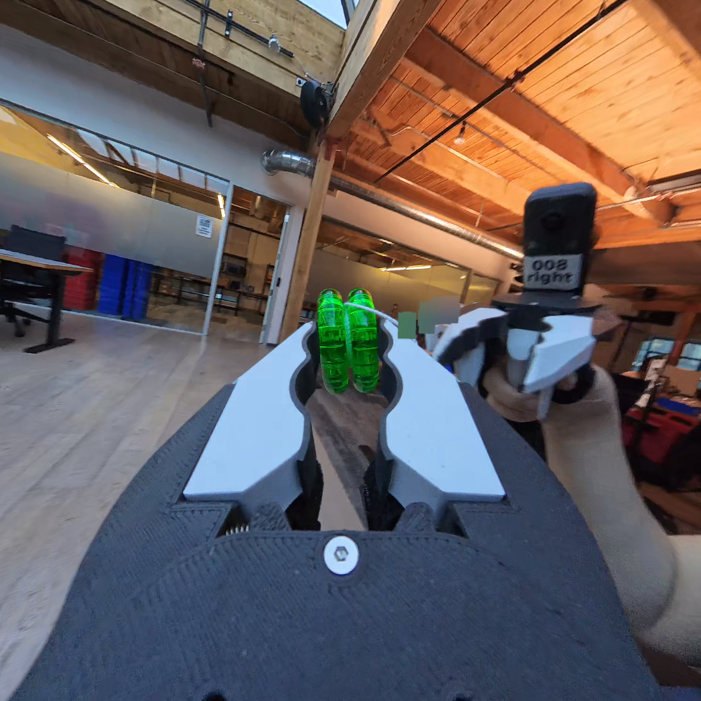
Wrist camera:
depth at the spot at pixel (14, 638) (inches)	28.5
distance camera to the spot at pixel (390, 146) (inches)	152.5
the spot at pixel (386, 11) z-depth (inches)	81.0
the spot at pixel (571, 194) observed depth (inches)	8.1
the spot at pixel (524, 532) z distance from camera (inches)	2.2
